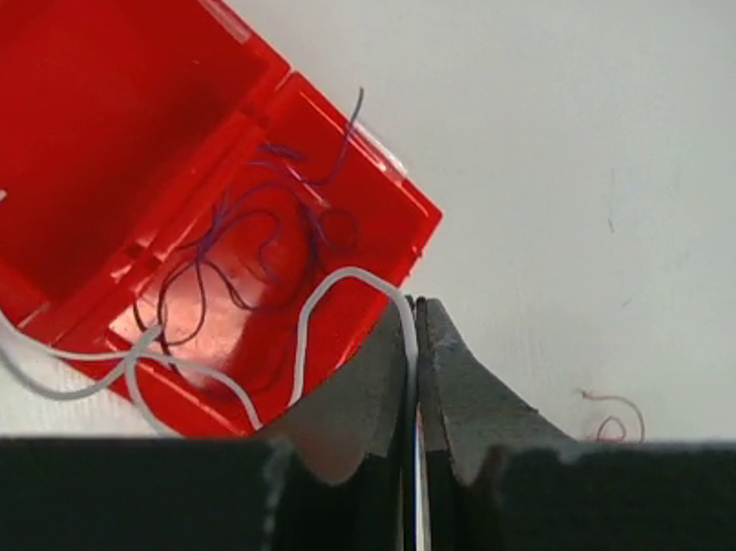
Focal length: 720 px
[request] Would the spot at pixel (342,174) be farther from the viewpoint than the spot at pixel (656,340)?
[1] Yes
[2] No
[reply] 2
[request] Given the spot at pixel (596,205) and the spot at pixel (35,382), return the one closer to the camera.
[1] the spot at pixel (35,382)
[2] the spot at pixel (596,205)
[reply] 1
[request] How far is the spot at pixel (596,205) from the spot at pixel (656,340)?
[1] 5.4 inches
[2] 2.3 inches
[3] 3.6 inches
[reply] 1
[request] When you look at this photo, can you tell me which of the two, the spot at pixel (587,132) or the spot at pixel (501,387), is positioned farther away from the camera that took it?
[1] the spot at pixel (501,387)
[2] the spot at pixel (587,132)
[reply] 2
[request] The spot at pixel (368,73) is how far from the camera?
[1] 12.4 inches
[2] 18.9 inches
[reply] 2
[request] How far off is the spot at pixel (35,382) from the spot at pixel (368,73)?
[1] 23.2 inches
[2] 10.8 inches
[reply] 2
